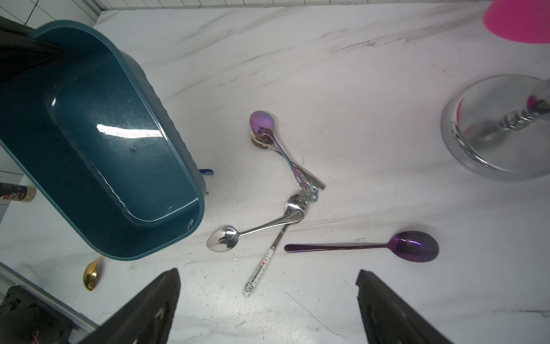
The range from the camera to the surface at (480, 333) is 241 millimetres.
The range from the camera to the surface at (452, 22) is 339 millimetres.
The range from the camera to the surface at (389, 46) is 356 millimetres.
